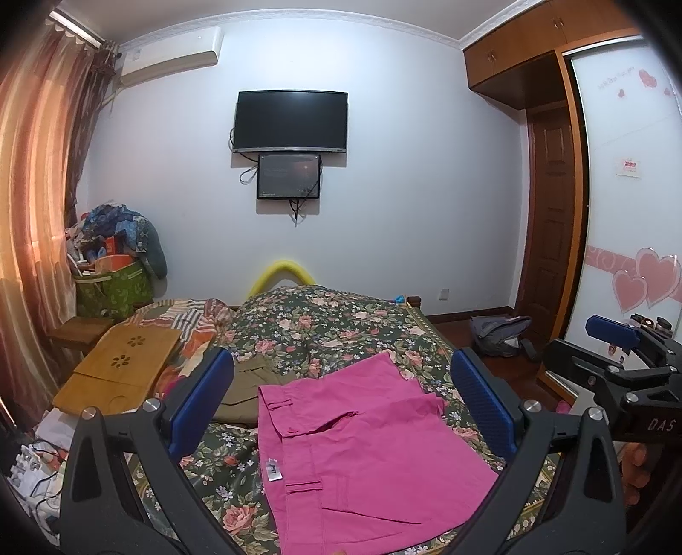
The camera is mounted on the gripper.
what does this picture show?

a bedroom seen from a gripper camera, with pink clothing laid out on a bed with a dark floral cover.

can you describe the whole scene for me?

two gripper fingers with blue pads reach over a bed with a dark floral cover, where a pink garment and an olive-brown one are lying. a screen hangs on the white wall behind with a smaller panel under it, and an air conditioner is up in the left corner. there are shiny curtains and a heaped green container on the left, and a wooden door and a white panel with pink hearts on the right.

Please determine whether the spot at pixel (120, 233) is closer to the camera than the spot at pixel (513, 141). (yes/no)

Yes

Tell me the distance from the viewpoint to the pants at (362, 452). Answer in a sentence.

Along the camera's viewing axis, the pants at (362, 452) is 0.31 meters out.

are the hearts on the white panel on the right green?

no, they're pink

